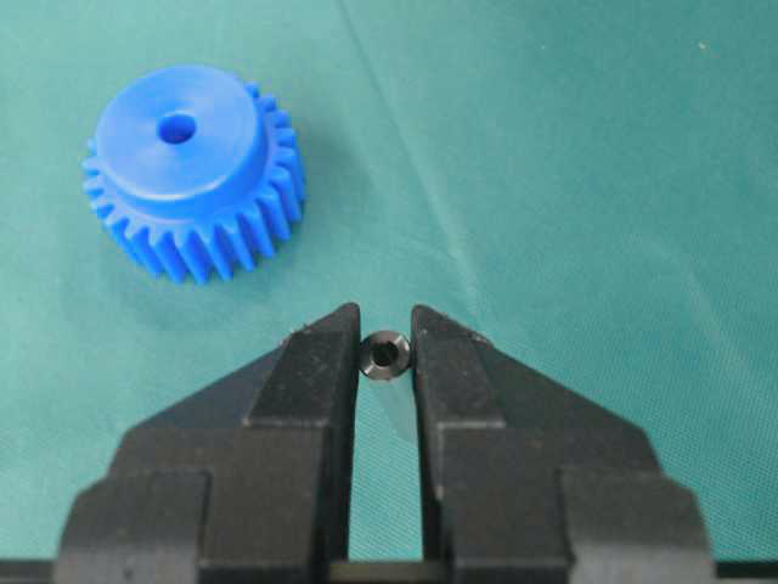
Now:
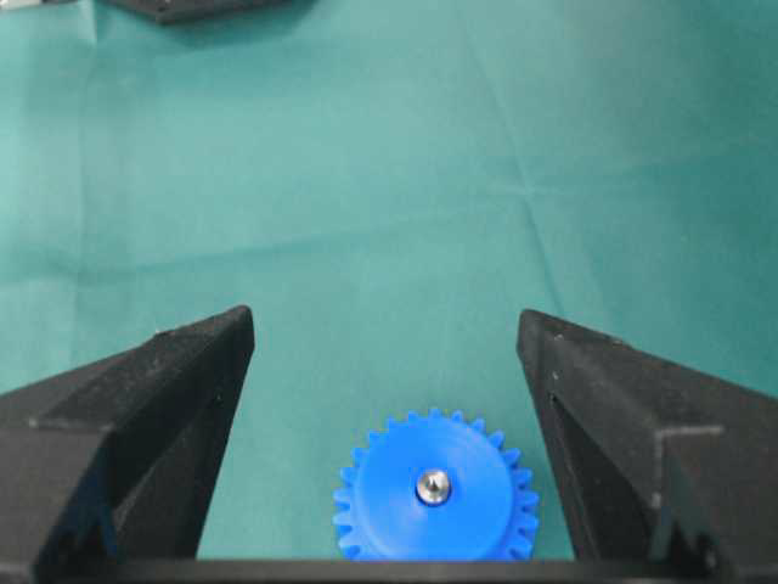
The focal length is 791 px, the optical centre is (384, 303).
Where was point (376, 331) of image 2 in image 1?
[144, 32]
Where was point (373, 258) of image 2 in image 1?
out of view
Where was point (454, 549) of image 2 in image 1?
[202, 176]
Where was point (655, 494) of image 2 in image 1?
on the gripper
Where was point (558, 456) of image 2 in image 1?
on the gripper
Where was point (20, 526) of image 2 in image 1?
on the gripper
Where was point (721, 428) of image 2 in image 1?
on the gripper
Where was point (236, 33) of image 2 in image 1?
out of view
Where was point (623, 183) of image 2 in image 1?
out of view
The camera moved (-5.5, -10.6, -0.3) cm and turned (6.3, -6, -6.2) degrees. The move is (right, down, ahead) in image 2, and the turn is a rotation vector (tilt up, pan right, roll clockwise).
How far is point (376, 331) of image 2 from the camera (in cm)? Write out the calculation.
Same point in image 1: (144, 32)
Lens distortion: small
Corrected for the turn = (144, 32) rotated by (-6.3, 6, 6.2) degrees = (262, 113)
Parallax in y = 113 - 331 = -218 px
Pixels from centre = 113 - 303 = -190 px
Depth = (focal length * move down - pixels from centre * move ahead) / parallax = (791 * (-10.6) - (-190) * (-0.3)) / (-218) = (-8384.6 - 57) / (-218) = -8441.6 / (-218) = 38.7 cm
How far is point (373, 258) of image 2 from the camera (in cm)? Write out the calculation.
Same point in image 1: out of view, so can't triangulate
Depth: about 40.6 cm
